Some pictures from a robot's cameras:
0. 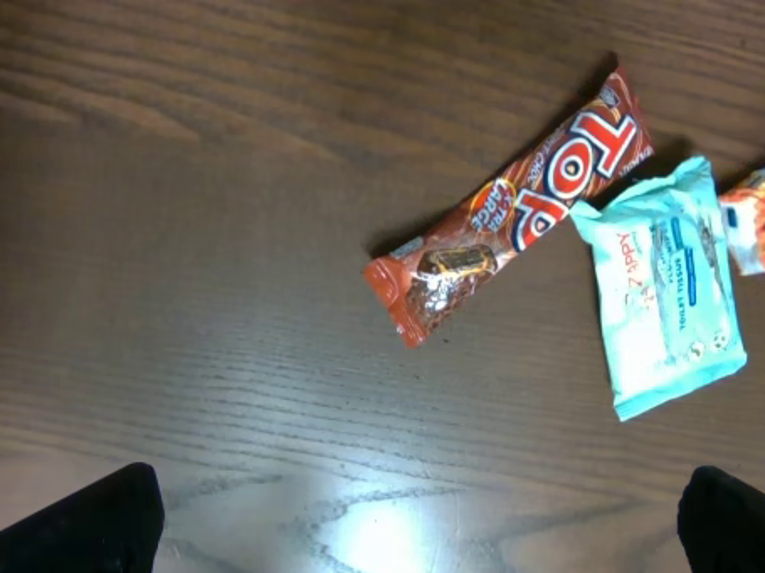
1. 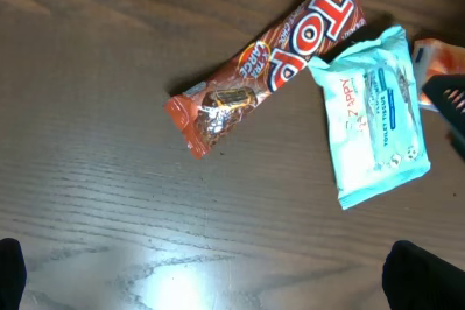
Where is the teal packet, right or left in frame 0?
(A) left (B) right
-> (B) right
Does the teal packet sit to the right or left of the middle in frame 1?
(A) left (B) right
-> (B) right
